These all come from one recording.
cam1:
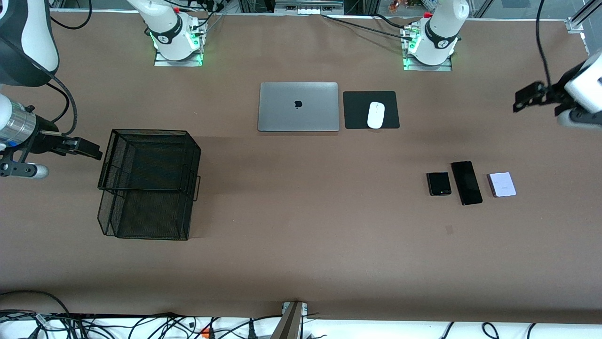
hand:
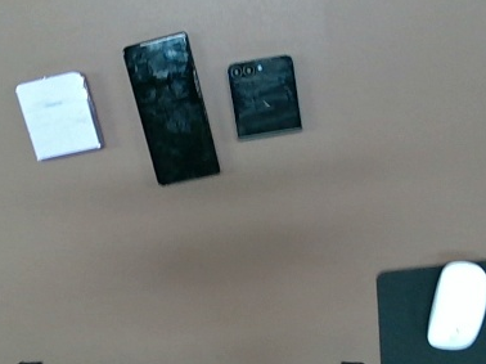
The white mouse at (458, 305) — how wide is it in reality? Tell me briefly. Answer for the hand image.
In reality, the white mouse at (458, 305) is 6.4 cm wide.
